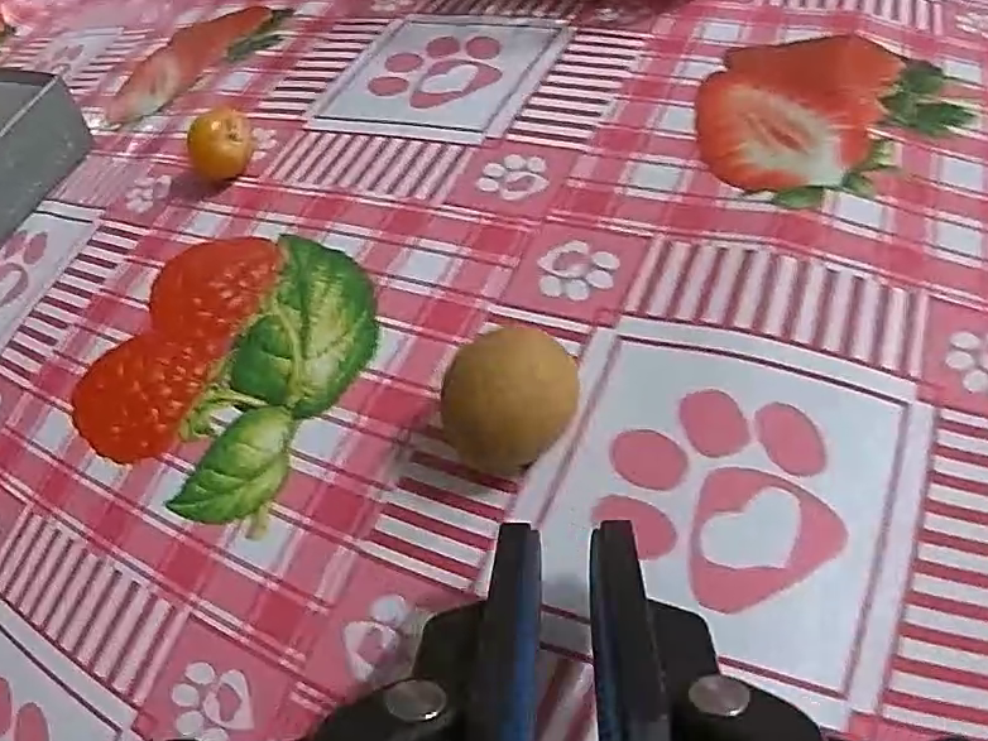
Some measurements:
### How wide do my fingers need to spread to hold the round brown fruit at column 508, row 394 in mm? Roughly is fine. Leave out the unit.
29

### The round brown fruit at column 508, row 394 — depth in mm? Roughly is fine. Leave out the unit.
141

